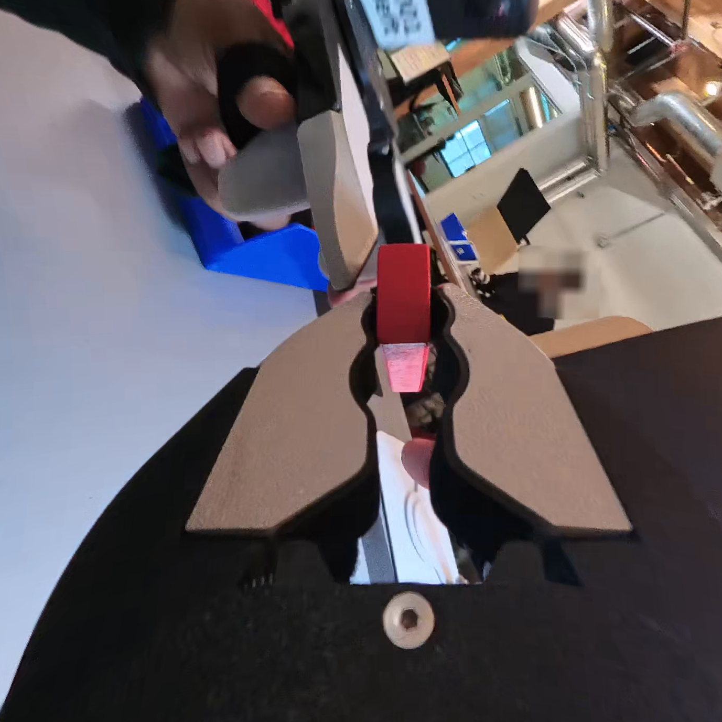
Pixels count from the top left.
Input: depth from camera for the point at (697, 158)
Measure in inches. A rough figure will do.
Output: Its depth is about 134 in.
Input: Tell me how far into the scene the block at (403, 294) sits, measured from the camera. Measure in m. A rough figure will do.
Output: Estimated at 0.11 m.
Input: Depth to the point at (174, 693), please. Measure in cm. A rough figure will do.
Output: Approximately 5 cm.
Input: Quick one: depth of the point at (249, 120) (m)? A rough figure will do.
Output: I'd estimate 0.15 m.
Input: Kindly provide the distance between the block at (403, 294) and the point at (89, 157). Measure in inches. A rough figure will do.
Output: They're about 13 in apart.
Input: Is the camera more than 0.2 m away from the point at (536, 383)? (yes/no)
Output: No
